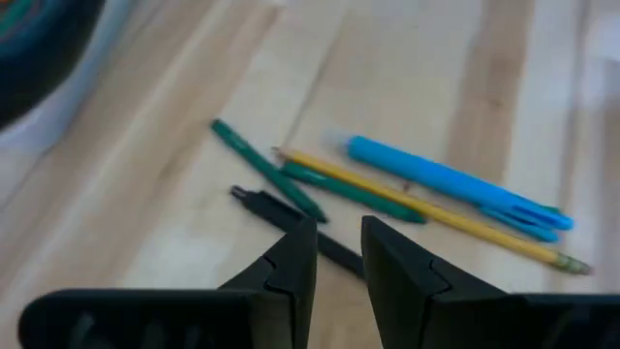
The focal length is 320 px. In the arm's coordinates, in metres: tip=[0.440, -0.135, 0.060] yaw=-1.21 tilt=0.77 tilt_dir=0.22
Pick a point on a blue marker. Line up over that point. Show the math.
Blue marker: at (535, 218)
Going straight down, the gripper lands at: (314, 261)
Error right in the image ≈ 0.126 m
Error up in the image ≈ 0.024 m
Image right, in the arm's axes = (cos(yaw), sin(yaw)) = (cos(-1.21), sin(-1.21)) = (0.353, -0.936)
Image up, in the arm's axes = (-sin(yaw), cos(yaw)) = (0.936, 0.353)
Move = error right * image right + error up * image up = 0.126 * (0.353, -0.936) + 0.024 * (0.936, 0.353) = (0.067, -0.109) m
New position = tip + move = (0.440, -0.135) + (0.067, -0.109) = (0.507, -0.244) m
Distance to move = sqrt(0.067^2 + (-0.109)^2) = 0.128 m
Lined up to begin with (within 0.02 m)? 0.128 >= 0.02, so no
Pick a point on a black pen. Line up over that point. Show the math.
Black pen: at (262, 204)
Going straight down, the gripper lands at: (314, 261)
Error right in the image ≈ -0.030 m
Error up in the image ≈ 0.028 m
Image right, in the arm's axes = (cos(yaw), sin(yaw)) = (cos(-1.21), sin(-1.21)) = (0.353, -0.936)
Image up, in the arm's axes = (-sin(yaw), cos(yaw)) = (0.936, 0.353)
Move = error right * image right + error up * image up = -0.030 * (0.353, -0.936) + 0.028 * (0.936, 0.353) = (0.016, 0.038) m
New position = tip + move = (0.440, -0.135) + (0.016, 0.038) = (0.456, -0.097) m
Distance to move = sqrt(0.016^2 + 0.038^2) = 0.041 m
Lined up to begin with (within 0.02 m)? 0.041 >= 0.02, so no
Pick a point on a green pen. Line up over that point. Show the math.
Green pen: at (235, 142)
Going straight down, the gripper lands at: (314, 261)
Error right in the image ≈ -0.048 m
Error up in the image ≈ 0.066 m
Image right, in the arm's axes = (cos(yaw), sin(yaw)) = (cos(-1.21), sin(-1.21)) = (0.353, -0.936)
Image up, in the arm's axes = (-sin(yaw), cos(yaw)) = (0.936, 0.353)
Move = error right * image right + error up * image up = -0.048 * (0.353, -0.936) + 0.066 * (0.936, 0.353) = (0.045, 0.068) m
New position = tip + move = (0.440, -0.135) + (0.045, 0.068) = (0.485, -0.067) m
Distance to move = sqrt(0.045^2 + 0.068^2) = 0.082 m
Lined up to begin with (within 0.02 m)? 0.082 >= 0.02, so no
